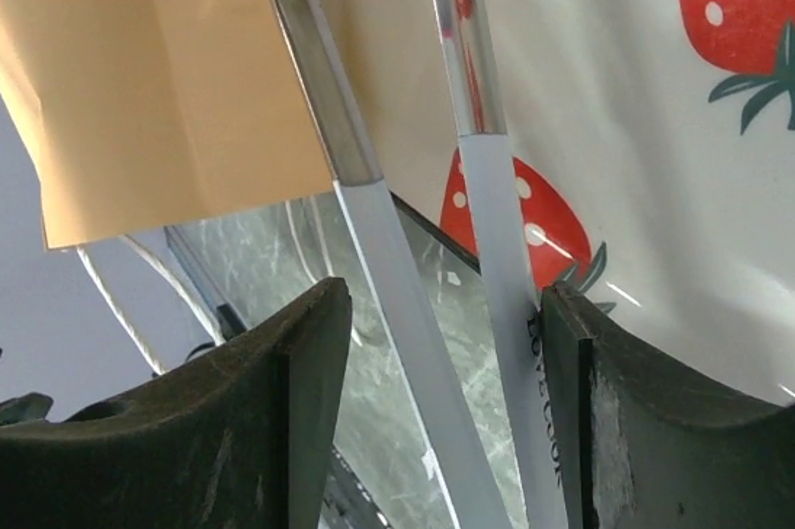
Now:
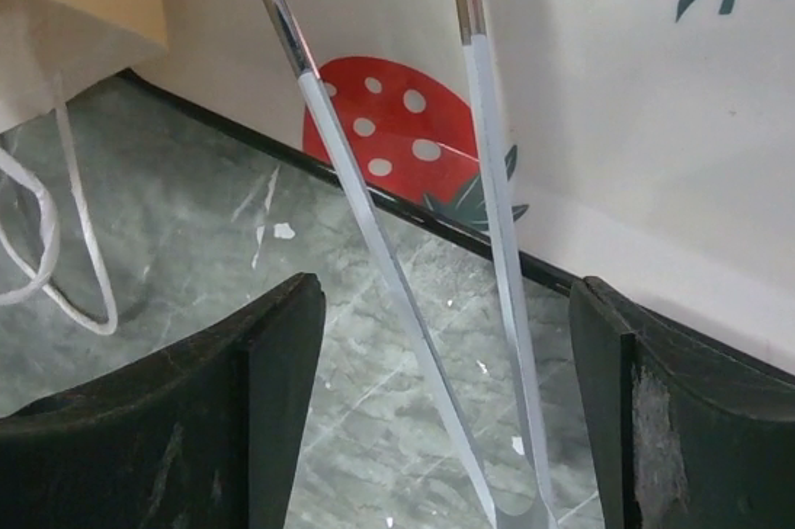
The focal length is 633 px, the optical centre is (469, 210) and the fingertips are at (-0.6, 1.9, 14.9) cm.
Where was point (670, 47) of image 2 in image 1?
[737, 162]
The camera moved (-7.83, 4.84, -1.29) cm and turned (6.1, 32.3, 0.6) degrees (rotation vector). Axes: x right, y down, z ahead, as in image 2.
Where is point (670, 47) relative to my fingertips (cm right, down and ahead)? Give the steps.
In image 1: (737, 162)
Lens distortion: small
With the camera's turn undone = (737, 162) rotated by (-6.1, -32.3, -0.6) degrees = (364, 231)
Disparity in x = 364 - 670 = -306 px
Pixels from centre = 364 - 469 = -105 px
Depth = (focal length * move right - pixels from centre * move ahead) / disparity = (633 * (-7.83) - (-105) * (-1.29)) / (-306) = (-4956.39 - 135.45) / (-306) = -5091.84 / (-306) = 16.6 cm
Right of the camera = (x - centre x) * depth / focal length = (670 - 469) * 16.6 / 633 = 5.3 cm
Down from the camera = (y - centre y) * depth / focal length = (47 - 210) * 16.6 / 633 = -4.3 cm
From the fingertips = (right, down, depth) - fingertips = (5.3, -4.3, 16.6) - (-0.6, 1.9, 14.9) = (5.9, -6.2, 1.7) cm
Between the fingers? no
